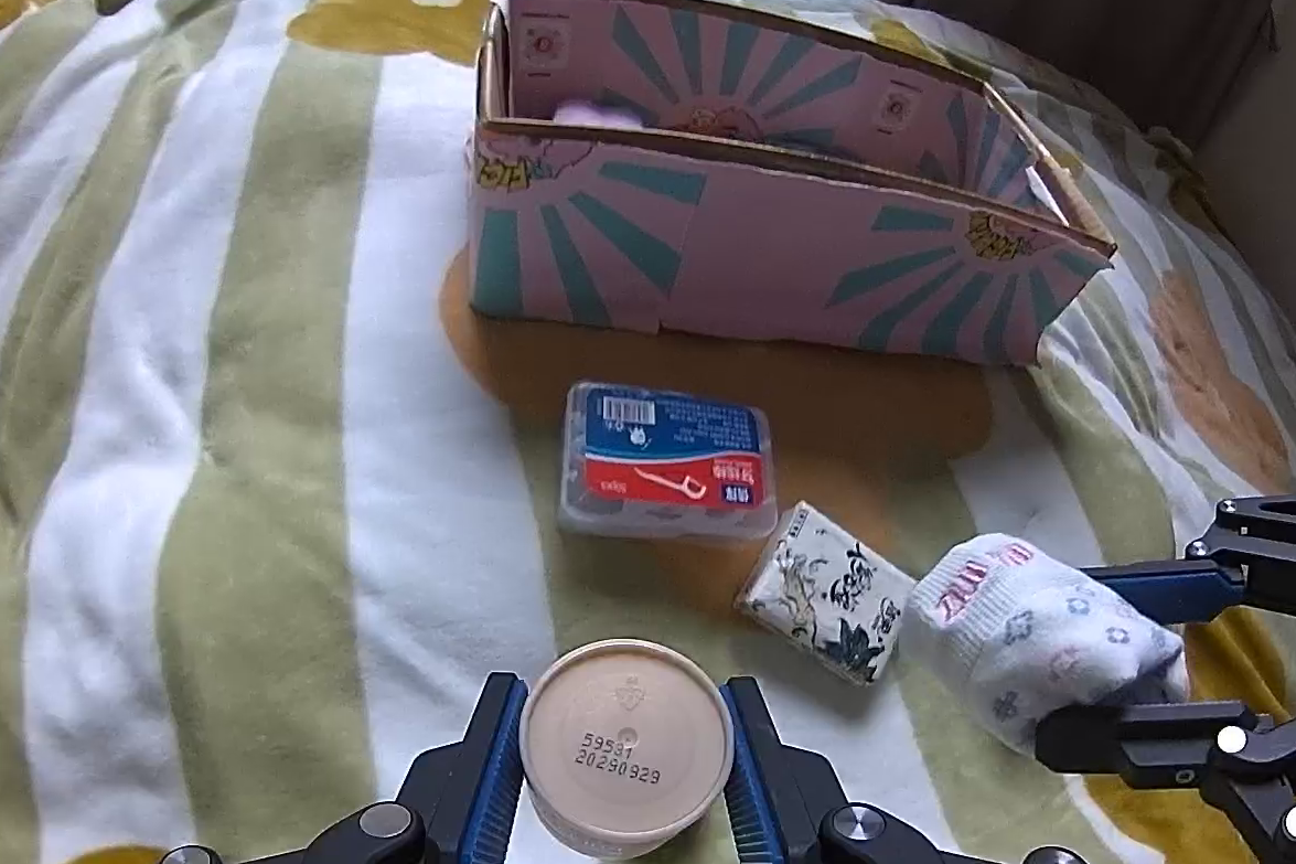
<question>Of the striped flower blanket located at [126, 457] and the round beige jar, which lies nearer to the camera?</question>
<answer>The round beige jar.</answer>
<question>the round beige jar how wide</question>
<answer>3.4 cm.</answer>
<question>distance camera the printed tissue pack</question>
<answer>24.7 cm.</answer>
